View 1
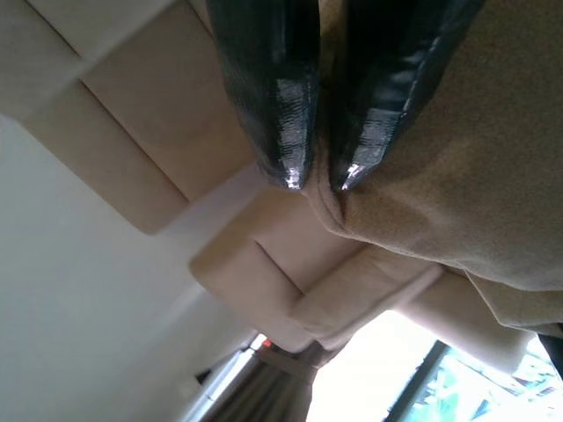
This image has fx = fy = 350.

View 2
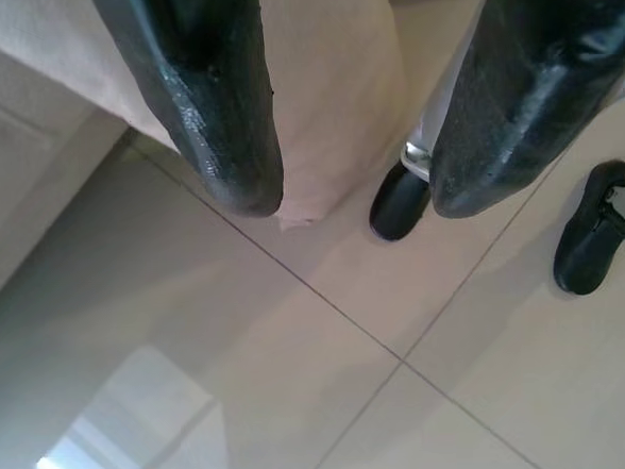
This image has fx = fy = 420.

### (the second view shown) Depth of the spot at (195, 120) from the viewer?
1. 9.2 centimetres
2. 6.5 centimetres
2

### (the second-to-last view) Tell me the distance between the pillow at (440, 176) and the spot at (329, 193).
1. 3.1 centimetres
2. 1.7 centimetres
1

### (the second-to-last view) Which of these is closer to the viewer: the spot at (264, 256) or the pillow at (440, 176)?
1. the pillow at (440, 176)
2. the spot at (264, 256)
1

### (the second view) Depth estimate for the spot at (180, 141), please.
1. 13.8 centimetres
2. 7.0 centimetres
2

